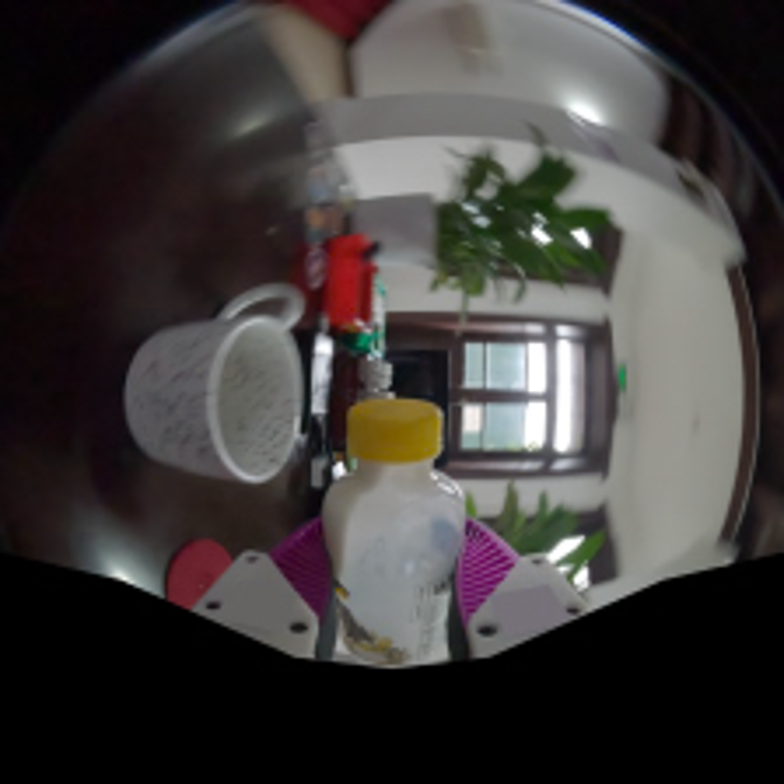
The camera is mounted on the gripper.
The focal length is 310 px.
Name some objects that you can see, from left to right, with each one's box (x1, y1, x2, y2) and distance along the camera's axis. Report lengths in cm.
white speckled mug: [126, 284, 304, 483], 19.4 cm
red round coaster: [164, 539, 231, 609], 15.1 cm
clear plastic bottle: [304, 122, 354, 245], 39.5 cm
red bottle: [326, 234, 374, 329], 41.1 cm
green potted plant: [430, 130, 612, 322], 45.7 cm
green potted plant: [466, 483, 606, 584], 52.4 cm

